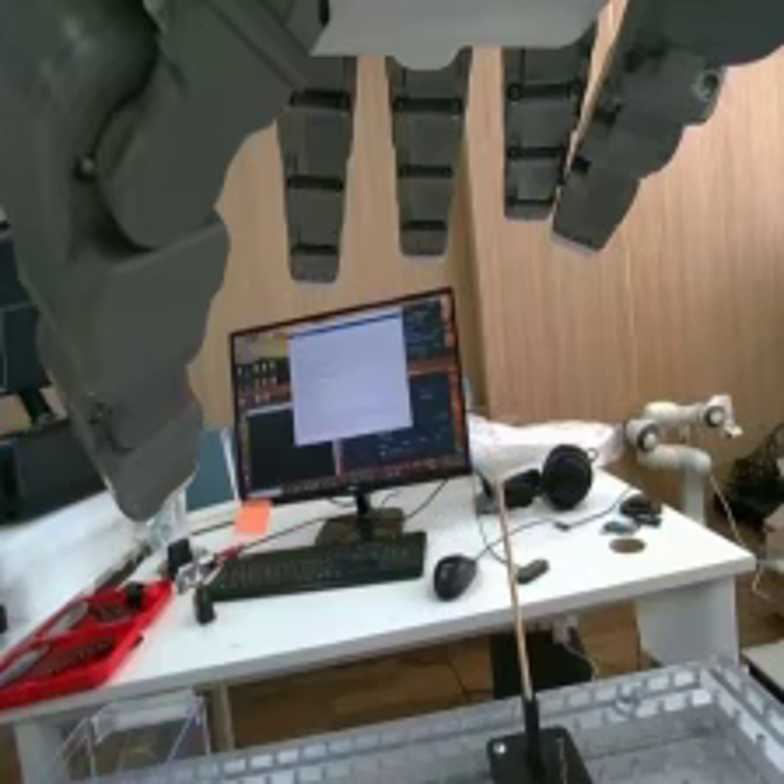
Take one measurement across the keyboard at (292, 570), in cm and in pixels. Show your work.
True size ≈ 43.1 cm
Edge pixels: (210, 581), (426, 554)
Size in pixels = √((426 − 210)² + (581 − 554)²) = 218 px
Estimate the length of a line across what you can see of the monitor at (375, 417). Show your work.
True size ≈ 51.5 cm
Edge pixels: (240, 431), (463, 408)
Size in pixels = √((463 − 240)² + (431 − 408)²) = 224 px
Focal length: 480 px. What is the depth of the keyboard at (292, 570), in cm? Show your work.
Depth = focal length × true size ÷ size in pixels = 480 × 43.1 ÷ 218 = 94.9 cm
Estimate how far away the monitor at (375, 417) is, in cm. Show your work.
Depth = focal length × true size ÷ size in pixels = 480 × 51.5 ÷ 224 = 110.4 cm
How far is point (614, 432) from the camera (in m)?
1.193
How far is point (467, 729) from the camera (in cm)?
41.8
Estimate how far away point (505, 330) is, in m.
2.536
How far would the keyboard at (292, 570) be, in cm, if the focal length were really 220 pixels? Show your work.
Depth = focal length × true size ÷ size in pixels = 220 × 43.1 ÷ 218 = 43.5 cm
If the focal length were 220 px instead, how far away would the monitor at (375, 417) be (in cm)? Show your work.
Depth = focal length × true size ÷ size in pixels = 220 × 51.5 ÷ 224 = 50.6 cm
